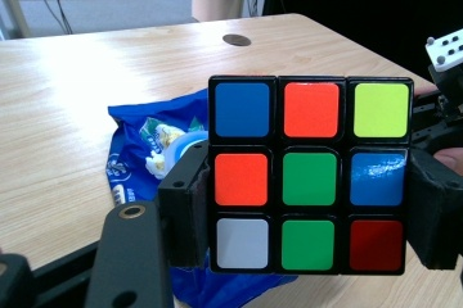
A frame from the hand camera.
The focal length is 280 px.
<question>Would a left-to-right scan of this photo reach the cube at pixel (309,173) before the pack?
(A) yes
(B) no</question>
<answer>(B) no</answer>
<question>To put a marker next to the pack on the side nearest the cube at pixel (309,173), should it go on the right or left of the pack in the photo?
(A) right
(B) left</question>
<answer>(A) right</answer>
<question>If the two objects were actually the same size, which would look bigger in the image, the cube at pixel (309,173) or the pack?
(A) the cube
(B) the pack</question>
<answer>(A) the cube</answer>
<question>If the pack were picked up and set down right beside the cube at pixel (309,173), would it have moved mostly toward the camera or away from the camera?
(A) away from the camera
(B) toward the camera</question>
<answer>(B) toward the camera</answer>
